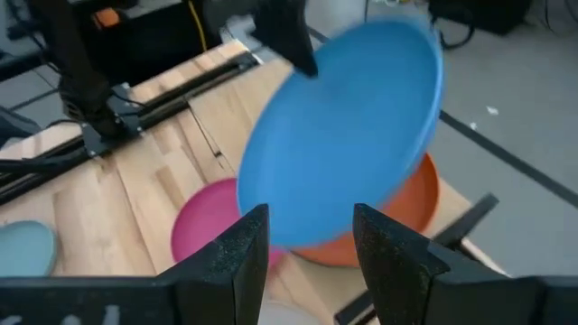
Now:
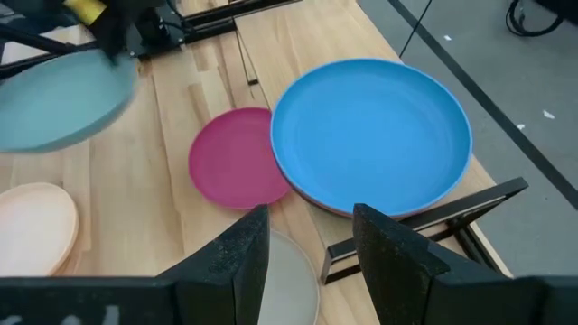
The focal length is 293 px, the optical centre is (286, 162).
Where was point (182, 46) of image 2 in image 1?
[142, 133]
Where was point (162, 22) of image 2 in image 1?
[117, 116]
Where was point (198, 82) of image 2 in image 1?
[165, 165]
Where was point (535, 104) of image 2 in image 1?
[477, 103]
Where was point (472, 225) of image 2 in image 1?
[465, 242]
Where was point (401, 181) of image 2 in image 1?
hidden
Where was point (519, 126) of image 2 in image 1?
[472, 126]
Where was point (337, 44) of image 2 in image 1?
hidden
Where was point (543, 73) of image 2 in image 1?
[476, 76]
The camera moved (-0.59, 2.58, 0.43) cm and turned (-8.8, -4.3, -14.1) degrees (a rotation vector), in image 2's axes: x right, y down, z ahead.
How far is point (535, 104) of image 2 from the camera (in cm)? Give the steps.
Match in image 1: (477, 103)
Lens distortion: small
With the camera's turn undone = (477, 103) rotated by (8.8, 4.3, 14.1) degrees = (532, 107)
Shift in x = 532 - 535 = -3 px, too small to triangulate
Depth by eye ≈ 167.2 cm
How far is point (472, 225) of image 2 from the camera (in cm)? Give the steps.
Match in image 1: (465, 242)
Lens distortion: small
With the camera's turn undone = (465, 242) rotated by (8.8, 4.3, 14.1) degrees = (468, 242)
Shift in y = 242 - 225 = 17 px
Pixels from centre = 242 - 162 = 80 px
Depth = (focal length · move down - pixels from centre · move ahead) / shift = (293 · 2.58 - 80 · 0.43) / 17 = (755.94 - 34.4) / 17 = 721.54 / 17 = 42.4 cm
